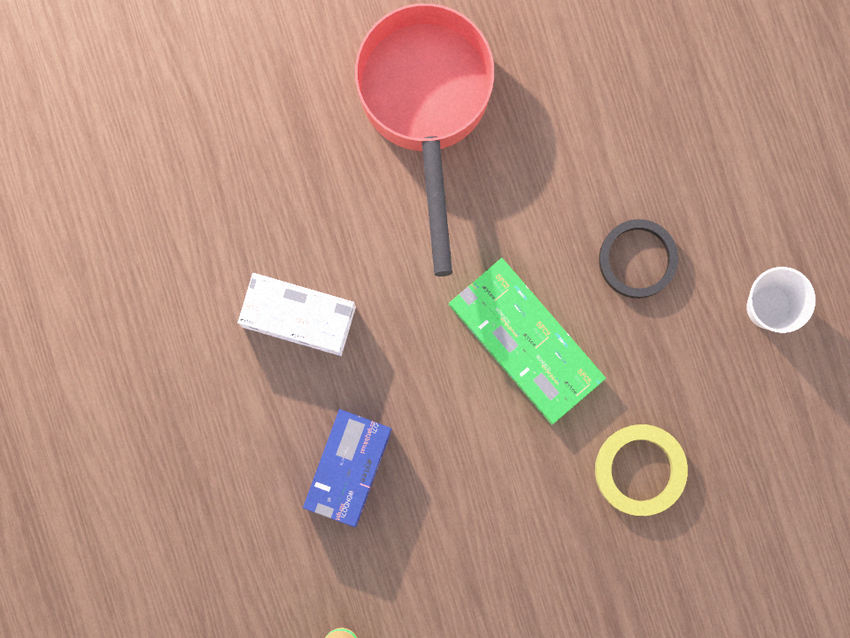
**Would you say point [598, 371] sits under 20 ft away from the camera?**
Yes.

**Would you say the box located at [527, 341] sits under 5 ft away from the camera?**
No.

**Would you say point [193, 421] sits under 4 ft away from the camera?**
No.

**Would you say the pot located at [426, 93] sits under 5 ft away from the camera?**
No.

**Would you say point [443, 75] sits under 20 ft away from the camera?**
Yes.

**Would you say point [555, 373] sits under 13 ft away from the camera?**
Yes.

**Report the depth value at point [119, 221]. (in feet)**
Point [119, 221] sits about 9.0 ft away.

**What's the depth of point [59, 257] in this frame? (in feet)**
9.0 ft.

